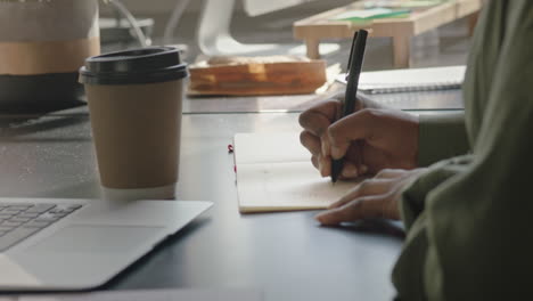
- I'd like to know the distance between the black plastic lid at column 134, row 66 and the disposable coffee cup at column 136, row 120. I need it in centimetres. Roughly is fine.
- Roughly 4 centimetres
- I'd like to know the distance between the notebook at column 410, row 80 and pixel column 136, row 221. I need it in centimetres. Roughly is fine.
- Roughly 64 centimetres
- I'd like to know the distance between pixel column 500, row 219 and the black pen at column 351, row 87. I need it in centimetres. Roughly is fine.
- Roughly 41 centimetres
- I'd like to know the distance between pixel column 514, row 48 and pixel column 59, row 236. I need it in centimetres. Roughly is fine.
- Roughly 38 centimetres
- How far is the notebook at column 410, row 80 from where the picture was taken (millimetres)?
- Roughly 1587 millimetres
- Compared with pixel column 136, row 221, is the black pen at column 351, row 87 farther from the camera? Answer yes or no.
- Yes
